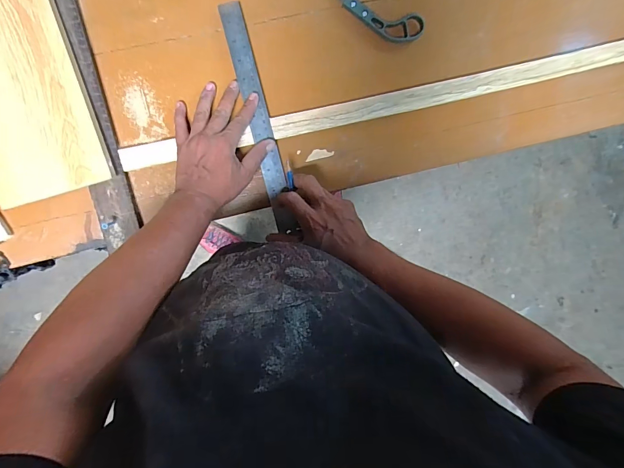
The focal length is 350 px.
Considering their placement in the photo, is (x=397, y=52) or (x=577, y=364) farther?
(x=397, y=52)

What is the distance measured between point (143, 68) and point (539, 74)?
0.556 meters

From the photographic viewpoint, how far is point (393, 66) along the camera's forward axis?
47.5 centimetres

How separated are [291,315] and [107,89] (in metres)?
0.412

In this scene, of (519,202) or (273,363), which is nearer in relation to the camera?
(273,363)

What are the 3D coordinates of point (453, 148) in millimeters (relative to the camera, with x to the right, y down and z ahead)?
(213, -130, 523)

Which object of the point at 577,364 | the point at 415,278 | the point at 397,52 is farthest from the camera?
the point at 397,52

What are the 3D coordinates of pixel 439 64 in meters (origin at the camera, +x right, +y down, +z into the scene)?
(0.182, -0.243, 0.486)

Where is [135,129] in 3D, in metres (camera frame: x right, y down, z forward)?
(-0.242, -0.143, 0.467)

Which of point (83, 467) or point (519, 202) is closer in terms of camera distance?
point (83, 467)

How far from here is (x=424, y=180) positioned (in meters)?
1.308

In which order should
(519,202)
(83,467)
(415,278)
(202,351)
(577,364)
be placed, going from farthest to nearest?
(519,202) > (415,278) > (577,364) > (202,351) > (83,467)

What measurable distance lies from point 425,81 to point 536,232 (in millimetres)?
1191

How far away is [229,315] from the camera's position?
0.849 ft

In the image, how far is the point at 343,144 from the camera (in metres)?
0.498

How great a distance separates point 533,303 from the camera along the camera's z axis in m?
1.454

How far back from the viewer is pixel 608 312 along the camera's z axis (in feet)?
4.877

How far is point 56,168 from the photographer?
441 millimetres

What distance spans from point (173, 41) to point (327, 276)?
0.387 metres

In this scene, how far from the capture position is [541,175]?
53.27 inches

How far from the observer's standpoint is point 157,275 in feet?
1.104

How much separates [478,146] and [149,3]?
1.656ft

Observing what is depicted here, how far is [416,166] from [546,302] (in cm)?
128.1
